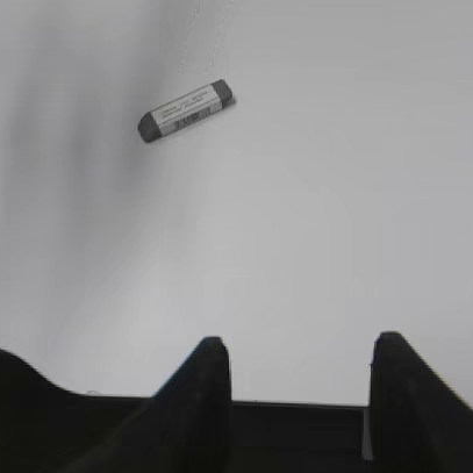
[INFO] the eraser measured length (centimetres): 6.6
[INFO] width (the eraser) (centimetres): 1.8
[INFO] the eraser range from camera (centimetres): 36.9
